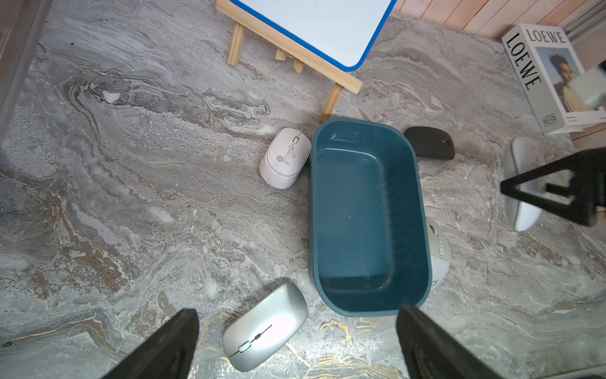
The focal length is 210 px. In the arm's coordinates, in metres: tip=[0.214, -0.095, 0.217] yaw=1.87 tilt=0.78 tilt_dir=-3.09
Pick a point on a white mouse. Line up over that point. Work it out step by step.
White mouse: pixel (287, 154)
Spot straight below the gripper: (263, 275)
Gap right in the picture ≈ 0.025 m
Gap up in the picture ≈ 0.155 m
Picture right, in the arm's axes = (cos(yaw), sin(yaw)) = (cos(1.87), sin(1.87)) = (-0.295, 0.956)
Picture up, in the arm's axes = (-sin(yaw), cos(yaw)) = (-0.956, -0.295)
Move = gap right × picture right + gap up × picture up = 0.025 × (-0.295, 0.956) + 0.155 × (-0.956, -0.295) = (-0.156, -0.022) m
Target = tip + move = (0.214, -0.095) + (-0.156, -0.022) = (0.058, -0.117) m
Distance to move = √((-0.156)² + (-0.022)²) = 0.158 m
Lined up before moving (within 0.02 m)? 0.158 ≥ 0.02, so no
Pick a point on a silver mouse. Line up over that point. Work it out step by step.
Silver mouse: pixel (264, 329)
Spot straight below the gripper: (263, 275)
Gap right in the picture ≈ 0.001 m
Gap up in the picture ≈ -0.057 m
Picture right, in the arm's axes = (cos(yaw), sin(yaw)) = (cos(1.87), sin(1.87)) = (-0.295, 0.956)
Picture up, in the arm's axes = (-sin(yaw), cos(yaw)) = (-0.956, -0.295)
Move = gap right × picture right + gap up × picture up = 0.001 × (-0.295, 0.956) + (-0.057) × (-0.956, -0.295) = (0.054, 0.018) m
Target = tip + move = (0.214, -0.095) + (0.054, 0.018) = (0.268, -0.077) m
Distance to move = √(0.054² + 0.018²) = 0.057 m
Lined up before moving (within 0.02 m)? 0.057 ≥ 0.02, so no
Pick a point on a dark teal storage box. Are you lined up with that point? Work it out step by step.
Dark teal storage box: pixel (369, 246)
Spot straight below the gripper: (263, 275)
Gap right in the picture ≈ 0.161 m
Gap up in the picture ≈ 0.035 m
Picture right, in the arm's axes = (cos(yaw), sin(yaw)) = (cos(1.87), sin(1.87)) = (-0.295, 0.956)
Picture up, in the arm's axes = (-sin(yaw), cos(yaw)) = (-0.956, -0.295)
Move = gap right × picture right + gap up × picture up = 0.161 × (-0.295, 0.956) + 0.035 × (-0.956, -0.295) = (-0.081, 0.144) m
Target = tip + move = (0.214, -0.095) + (-0.081, 0.144) = (0.133, 0.049) m
Distance to move = √((-0.081)² + 0.144²) = 0.165 m
Lined up (within 0.02 m)? 0.165 ≥ 0.02, so no
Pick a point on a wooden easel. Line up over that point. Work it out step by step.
Wooden easel: pixel (247, 21)
Spot straight below the gripper: (263, 275)
Gap right in the picture ≈ -0.041 m
Gap up in the picture ≈ 0.305 m
Picture right, in the arm's axes = (cos(yaw), sin(yaw)) = (cos(1.87), sin(1.87)) = (-0.295, 0.956)
Picture up, in the arm's axes = (-sin(yaw), cos(yaw)) = (-0.956, -0.295)
Move = gap right × picture right + gap up × picture up = -0.041 × (-0.295, 0.956) + 0.305 × (-0.956, -0.295) = (-0.279, -0.129) m
Target = tip + move = (0.214, -0.095) + (-0.279, -0.129) = (-0.065, -0.224) m
Distance to move = √((-0.279)² + (-0.129)²) = 0.307 m
Lined up before moving (within 0.02 m)? 0.307 ≥ 0.02, so no
